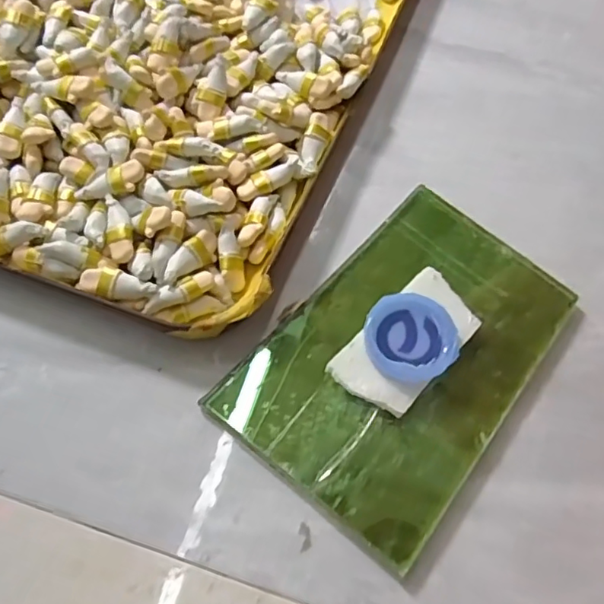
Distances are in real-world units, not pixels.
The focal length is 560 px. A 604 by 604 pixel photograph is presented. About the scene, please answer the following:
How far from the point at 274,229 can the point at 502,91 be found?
4.74 inches

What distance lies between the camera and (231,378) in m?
0.165

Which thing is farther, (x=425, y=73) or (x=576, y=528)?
(x=425, y=73)

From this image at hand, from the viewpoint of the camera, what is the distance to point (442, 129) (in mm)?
217

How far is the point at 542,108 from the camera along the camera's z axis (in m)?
0.222

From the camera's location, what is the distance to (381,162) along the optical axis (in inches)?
8.17

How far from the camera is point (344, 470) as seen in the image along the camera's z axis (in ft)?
0.495

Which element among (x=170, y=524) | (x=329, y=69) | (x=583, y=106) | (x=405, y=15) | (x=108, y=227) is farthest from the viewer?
(x=405, y=15)

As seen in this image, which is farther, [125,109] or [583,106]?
[583,106]

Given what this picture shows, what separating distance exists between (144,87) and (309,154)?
0.059 meters

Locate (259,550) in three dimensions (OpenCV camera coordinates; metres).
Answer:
(-0.011, 0.064, 0.145)

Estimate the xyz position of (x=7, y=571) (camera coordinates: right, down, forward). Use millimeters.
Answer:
(-73, 67, 140)

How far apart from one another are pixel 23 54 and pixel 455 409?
0.619 ft

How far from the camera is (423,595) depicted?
0.141m

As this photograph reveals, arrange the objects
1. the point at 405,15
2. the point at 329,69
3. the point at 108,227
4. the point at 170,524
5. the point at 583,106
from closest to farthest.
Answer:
the point at 170,524, the point at 108,227, the point at 329,69, the point at 583,106, the point at 405,15

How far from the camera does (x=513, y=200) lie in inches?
7.94

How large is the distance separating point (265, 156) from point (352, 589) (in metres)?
0.129

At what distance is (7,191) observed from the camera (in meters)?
0.175

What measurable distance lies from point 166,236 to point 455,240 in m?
0.093

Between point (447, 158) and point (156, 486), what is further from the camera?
point (447, 158)

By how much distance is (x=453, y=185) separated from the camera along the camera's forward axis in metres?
0.204

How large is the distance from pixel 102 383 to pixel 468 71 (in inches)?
7.36

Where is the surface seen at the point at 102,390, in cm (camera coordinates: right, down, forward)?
(-5.8, 2.6, 16.2)
